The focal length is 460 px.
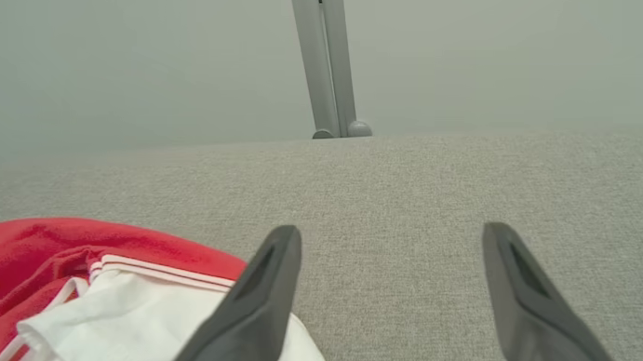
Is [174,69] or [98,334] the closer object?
[98,334]

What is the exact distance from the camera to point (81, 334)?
172mm

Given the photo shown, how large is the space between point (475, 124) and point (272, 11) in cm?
35.6

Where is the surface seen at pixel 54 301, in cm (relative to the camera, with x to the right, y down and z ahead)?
(-11.8, 5.4, 21.4)

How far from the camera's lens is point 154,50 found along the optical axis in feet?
2.431

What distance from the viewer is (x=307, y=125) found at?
2.518 feet

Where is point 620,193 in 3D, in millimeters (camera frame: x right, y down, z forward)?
(214, 10, 307)

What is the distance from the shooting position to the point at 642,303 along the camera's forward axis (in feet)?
0.736

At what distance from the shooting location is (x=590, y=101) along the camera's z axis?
0.671 meters

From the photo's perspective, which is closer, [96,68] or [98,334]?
[98,334]

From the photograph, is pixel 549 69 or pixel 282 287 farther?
pixel 549 69

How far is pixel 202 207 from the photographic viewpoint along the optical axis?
36.4cm

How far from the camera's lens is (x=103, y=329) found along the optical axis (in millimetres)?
177

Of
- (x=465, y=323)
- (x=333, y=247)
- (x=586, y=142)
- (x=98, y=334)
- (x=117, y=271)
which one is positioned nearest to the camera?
(x=98, y=334)

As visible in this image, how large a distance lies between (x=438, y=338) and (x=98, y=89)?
74.0 centimetres

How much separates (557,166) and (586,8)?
1.261ft

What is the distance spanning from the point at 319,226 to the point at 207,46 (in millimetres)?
496

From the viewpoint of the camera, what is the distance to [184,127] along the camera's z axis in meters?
0.805

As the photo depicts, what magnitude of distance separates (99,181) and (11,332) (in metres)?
0.231

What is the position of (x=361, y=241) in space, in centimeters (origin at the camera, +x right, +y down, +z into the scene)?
(2.7, 4.1, 29.9)

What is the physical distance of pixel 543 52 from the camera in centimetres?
64.9

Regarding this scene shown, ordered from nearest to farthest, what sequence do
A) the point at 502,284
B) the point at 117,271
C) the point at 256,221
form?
the point at 502,284 < the point at 117,271 < the point at 256,221

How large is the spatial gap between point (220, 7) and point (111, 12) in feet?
0.544
